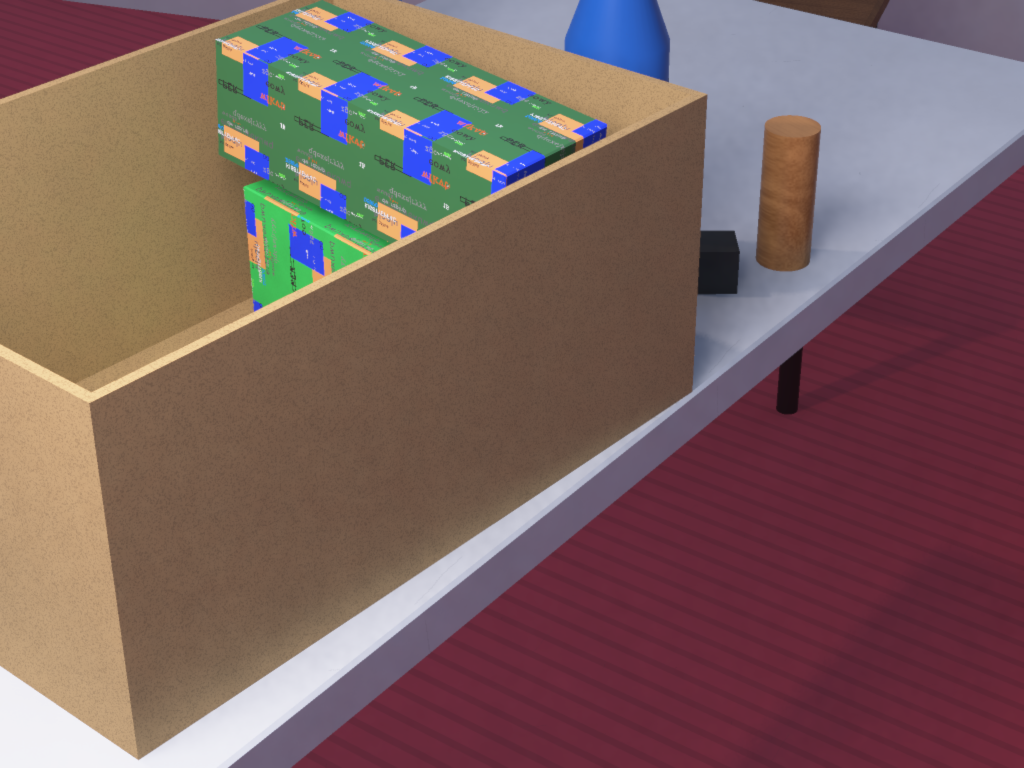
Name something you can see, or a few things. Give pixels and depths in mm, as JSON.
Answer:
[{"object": "box", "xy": [380, 120], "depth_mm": 925}, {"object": "block", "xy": [718, 262], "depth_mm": 1110}]

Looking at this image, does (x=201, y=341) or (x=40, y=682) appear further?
(x=40, y=682)

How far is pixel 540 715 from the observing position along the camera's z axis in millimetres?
1983

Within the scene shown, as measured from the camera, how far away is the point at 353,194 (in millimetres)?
961

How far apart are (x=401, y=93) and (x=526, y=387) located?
16.3 cm

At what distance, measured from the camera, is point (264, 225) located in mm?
1029

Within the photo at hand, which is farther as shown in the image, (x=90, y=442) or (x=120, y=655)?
(x=120, y=655)

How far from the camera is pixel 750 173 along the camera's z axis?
4.148 ft

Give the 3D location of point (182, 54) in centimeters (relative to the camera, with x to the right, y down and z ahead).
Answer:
(-17.3, -17.3, 101.0)

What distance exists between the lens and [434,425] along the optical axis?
0.858 m

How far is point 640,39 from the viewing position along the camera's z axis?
1.067 m

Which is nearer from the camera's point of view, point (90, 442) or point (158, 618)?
point (90, 442)

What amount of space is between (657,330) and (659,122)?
0.116m

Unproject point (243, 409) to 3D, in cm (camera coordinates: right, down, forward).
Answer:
(-10.6, 1.0, 75.7)

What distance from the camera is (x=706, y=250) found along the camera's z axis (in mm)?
1108

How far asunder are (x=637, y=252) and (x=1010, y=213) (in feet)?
7.177

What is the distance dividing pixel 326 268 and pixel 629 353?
0.541 feet

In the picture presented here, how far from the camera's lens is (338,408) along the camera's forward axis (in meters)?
0.802
